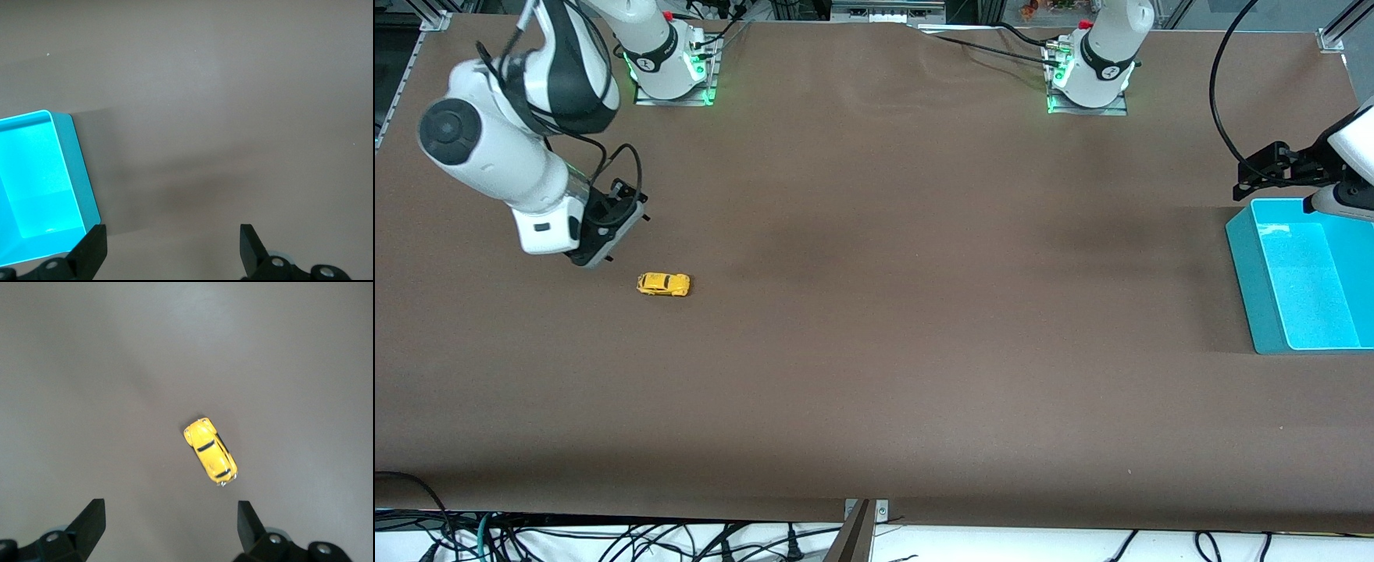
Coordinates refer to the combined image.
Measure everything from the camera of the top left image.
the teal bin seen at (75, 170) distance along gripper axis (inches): 13.9
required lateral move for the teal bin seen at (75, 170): left
